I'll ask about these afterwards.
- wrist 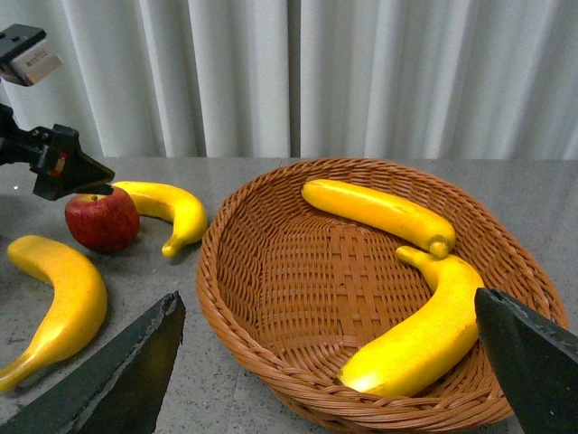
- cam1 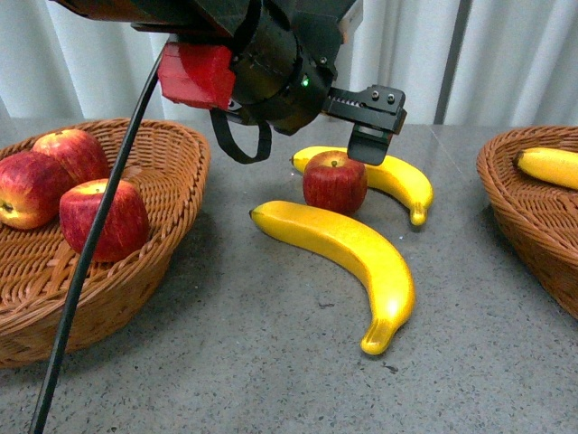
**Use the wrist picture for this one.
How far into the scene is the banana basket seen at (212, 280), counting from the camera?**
around 25.6 centimetres

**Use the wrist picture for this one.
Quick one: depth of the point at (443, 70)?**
around 58.1 centimetres

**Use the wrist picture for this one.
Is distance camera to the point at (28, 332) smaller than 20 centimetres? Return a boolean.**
false

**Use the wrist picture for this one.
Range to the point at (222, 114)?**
around 63.0 centimetres

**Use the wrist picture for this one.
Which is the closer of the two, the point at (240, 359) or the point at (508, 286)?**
the point at (240, 359)

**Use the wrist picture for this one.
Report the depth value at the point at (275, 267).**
around 35.3 centimetres

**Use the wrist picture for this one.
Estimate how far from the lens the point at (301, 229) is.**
around 41.0 centimetres

